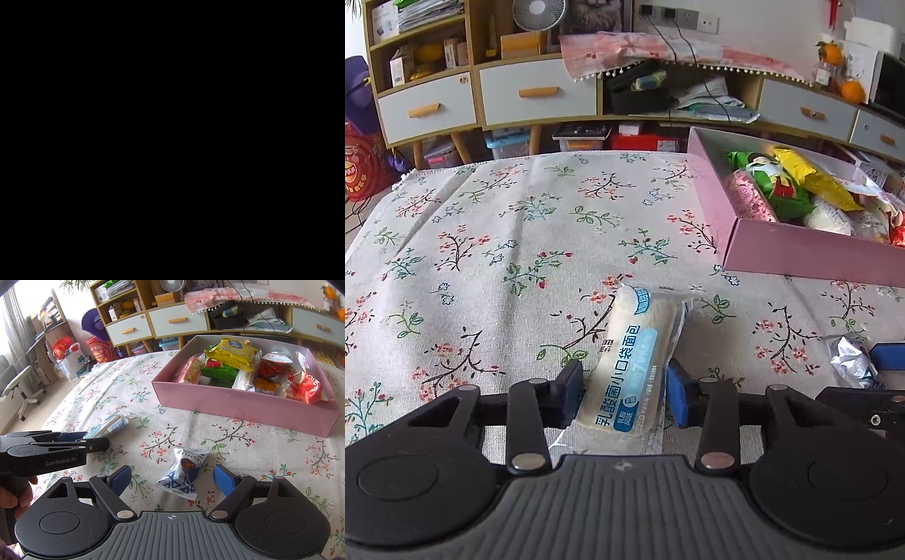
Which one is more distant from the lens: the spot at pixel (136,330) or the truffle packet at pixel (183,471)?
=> spot at pixel (136,330)
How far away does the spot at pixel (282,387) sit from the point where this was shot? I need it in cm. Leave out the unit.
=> 16.7
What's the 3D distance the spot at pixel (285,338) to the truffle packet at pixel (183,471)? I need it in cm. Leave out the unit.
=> 104.8
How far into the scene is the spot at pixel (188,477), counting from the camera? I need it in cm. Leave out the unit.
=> 14.5
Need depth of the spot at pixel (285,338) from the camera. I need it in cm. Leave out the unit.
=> 68.6
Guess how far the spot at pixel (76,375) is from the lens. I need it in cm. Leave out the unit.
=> 146.4
